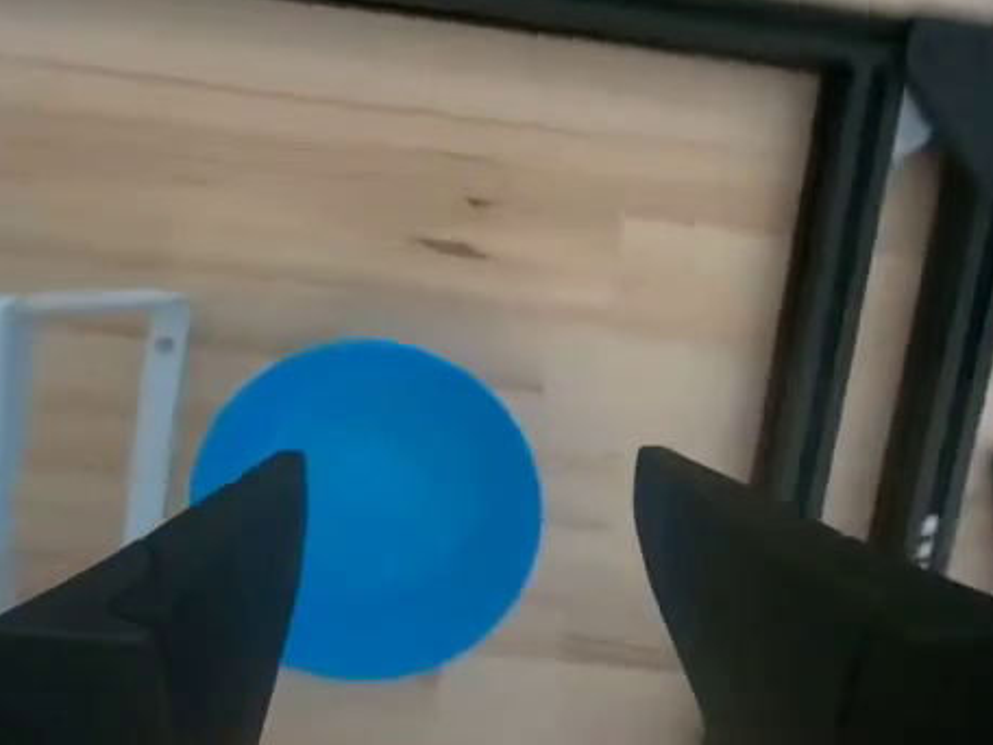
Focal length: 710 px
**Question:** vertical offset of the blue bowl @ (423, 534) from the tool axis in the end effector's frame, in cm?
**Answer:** Down: 10.8 cm.

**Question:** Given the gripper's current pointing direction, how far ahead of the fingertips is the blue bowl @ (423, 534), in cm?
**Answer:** About 14.1 cm.

